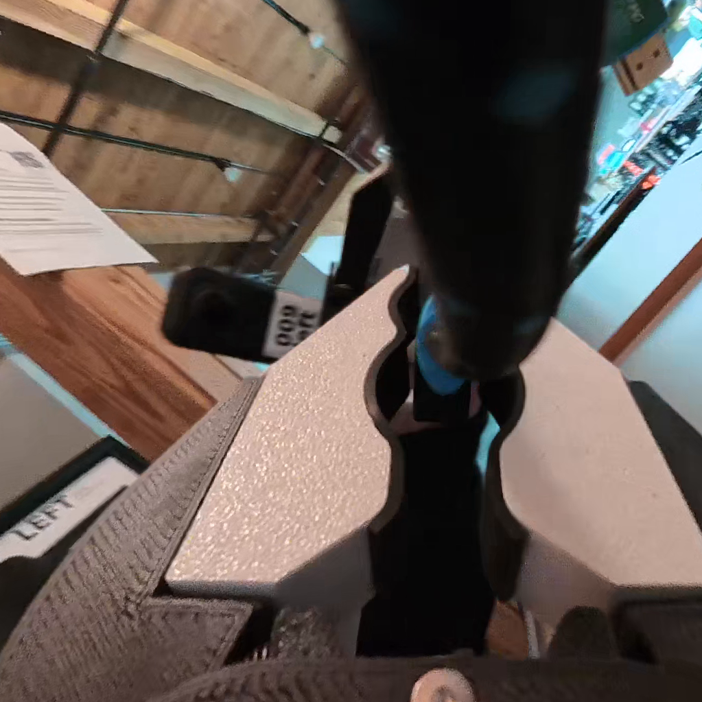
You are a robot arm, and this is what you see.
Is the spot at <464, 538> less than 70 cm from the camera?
Yes.
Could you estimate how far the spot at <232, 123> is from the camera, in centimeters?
456.6 cm.
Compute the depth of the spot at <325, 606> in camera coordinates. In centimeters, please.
7.3 cm.
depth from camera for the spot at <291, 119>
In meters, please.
4.618 m.
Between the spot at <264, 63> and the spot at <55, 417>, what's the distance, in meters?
2.876 m.
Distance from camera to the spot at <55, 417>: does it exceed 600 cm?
No.
